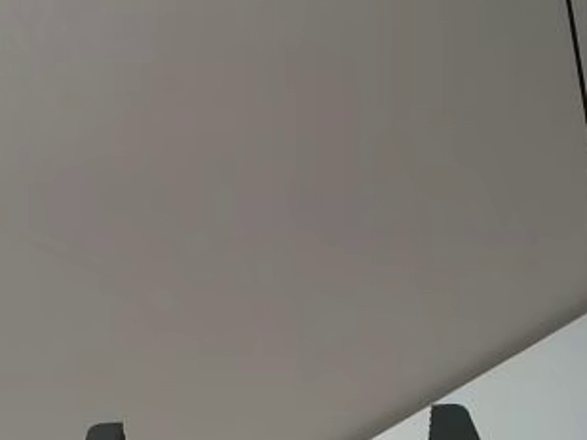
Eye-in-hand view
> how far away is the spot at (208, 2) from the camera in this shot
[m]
Somewhere near 0.387m.
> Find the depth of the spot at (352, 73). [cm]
Roughly 44.1cm.
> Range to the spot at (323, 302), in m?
Roughly 0.462m from the viewpoint.
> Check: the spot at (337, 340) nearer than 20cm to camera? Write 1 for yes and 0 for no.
0
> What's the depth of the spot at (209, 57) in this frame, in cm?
The depth is 39.3cm.
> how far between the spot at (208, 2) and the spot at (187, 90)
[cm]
4.7cm
